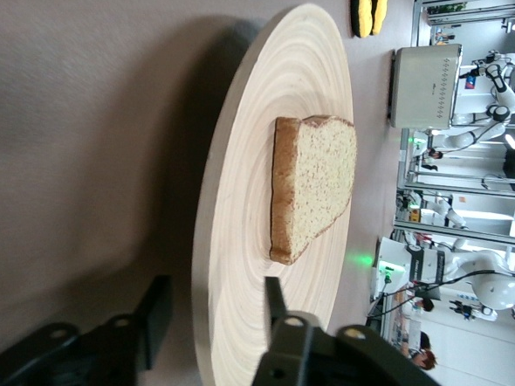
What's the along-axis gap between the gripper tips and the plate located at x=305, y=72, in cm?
11.7
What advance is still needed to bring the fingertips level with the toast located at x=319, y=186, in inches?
5.6
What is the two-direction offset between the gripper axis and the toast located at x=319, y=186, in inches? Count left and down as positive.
-3.2, -1.7
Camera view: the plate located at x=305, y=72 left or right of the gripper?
right
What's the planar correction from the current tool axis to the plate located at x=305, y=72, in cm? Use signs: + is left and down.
-6.4, -13.8
